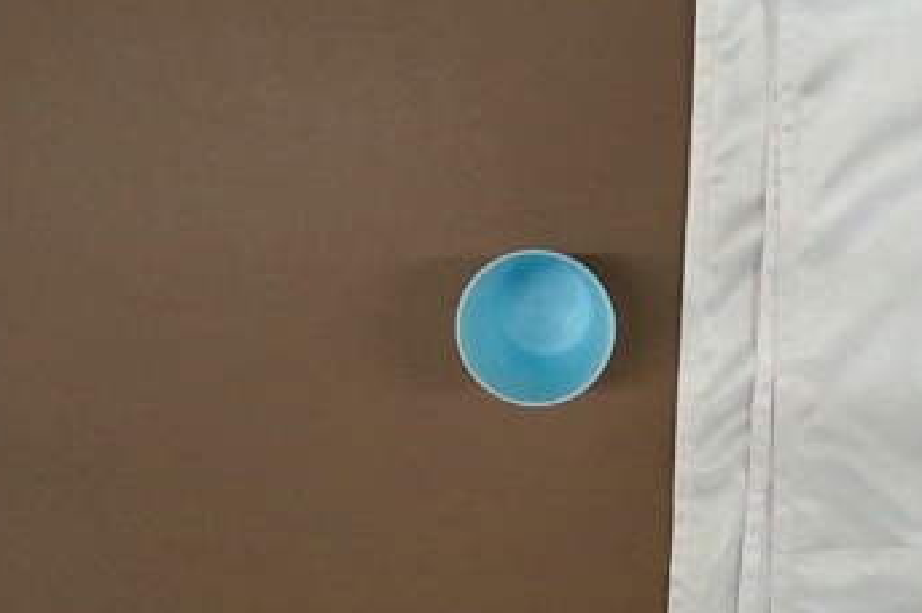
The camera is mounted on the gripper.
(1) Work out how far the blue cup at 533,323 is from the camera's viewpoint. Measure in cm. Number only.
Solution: 58.5
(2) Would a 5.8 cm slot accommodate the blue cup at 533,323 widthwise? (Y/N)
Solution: N.
